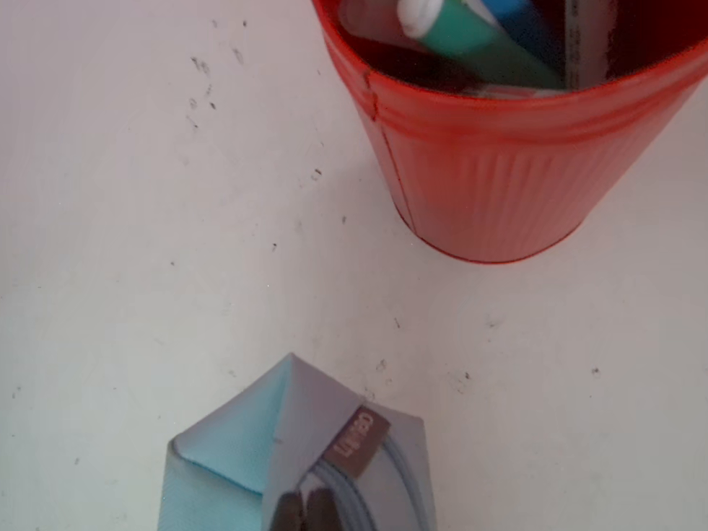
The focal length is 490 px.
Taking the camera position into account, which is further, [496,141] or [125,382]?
[125,382]

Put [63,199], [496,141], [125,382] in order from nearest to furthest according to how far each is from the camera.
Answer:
[496,141] → [125,382] → [63,199]

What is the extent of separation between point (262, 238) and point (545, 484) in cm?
18.0

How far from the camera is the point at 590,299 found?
0.775 feet

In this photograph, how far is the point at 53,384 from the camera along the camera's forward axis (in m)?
0.289

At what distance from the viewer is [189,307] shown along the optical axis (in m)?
0.278

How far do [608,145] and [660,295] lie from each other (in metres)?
0.139

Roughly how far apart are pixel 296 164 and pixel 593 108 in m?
0.196

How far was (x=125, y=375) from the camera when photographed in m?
0.280

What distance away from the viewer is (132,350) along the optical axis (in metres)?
0.281

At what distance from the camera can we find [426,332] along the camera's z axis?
0.816 ft

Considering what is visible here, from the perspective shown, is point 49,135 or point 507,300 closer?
point 507,300

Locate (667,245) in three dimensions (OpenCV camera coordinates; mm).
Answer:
(141, -9, 233)

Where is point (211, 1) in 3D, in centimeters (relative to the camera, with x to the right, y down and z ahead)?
(-9.7, -16.7, 31.1)

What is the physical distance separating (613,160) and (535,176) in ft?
0.070

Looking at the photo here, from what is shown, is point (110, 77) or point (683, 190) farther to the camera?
point (110, 77)

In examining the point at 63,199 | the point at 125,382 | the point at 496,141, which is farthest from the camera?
the point at 63,199

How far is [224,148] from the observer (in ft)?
0.952

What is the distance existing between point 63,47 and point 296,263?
0.245m

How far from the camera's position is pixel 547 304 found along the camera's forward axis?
9.43 inches

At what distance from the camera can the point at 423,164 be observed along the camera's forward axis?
138mm

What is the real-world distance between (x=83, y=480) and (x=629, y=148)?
1.009ft

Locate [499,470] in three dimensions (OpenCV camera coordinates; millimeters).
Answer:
(65, 87, 233)
